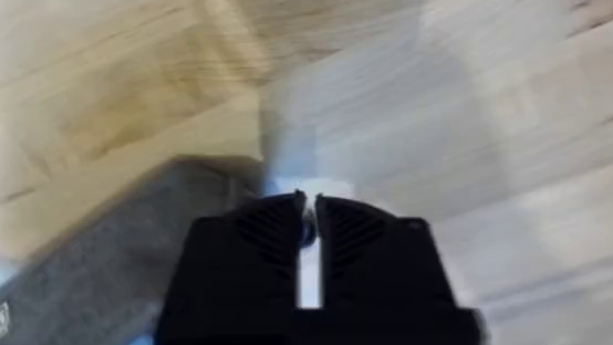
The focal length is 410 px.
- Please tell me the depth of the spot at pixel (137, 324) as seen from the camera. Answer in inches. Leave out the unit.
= 9.0
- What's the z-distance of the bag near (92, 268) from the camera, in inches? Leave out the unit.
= 9.9
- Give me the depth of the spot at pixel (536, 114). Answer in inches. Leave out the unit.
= 9.8
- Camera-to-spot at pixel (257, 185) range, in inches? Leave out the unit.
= 11.0
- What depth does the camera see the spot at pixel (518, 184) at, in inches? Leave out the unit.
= 10.7
